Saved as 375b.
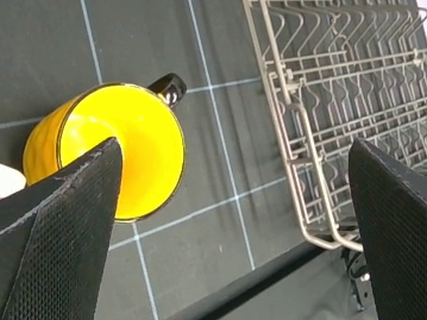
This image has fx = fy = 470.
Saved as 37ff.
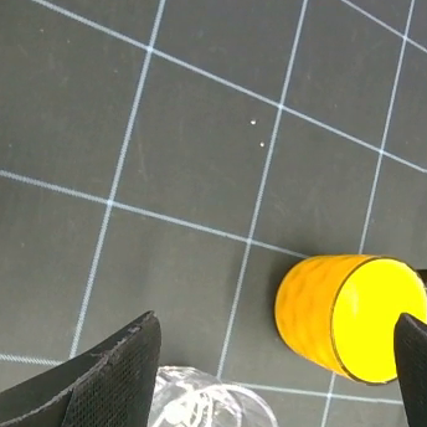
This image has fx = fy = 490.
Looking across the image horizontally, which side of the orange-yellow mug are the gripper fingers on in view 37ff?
left
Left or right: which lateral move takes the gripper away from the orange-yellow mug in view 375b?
right
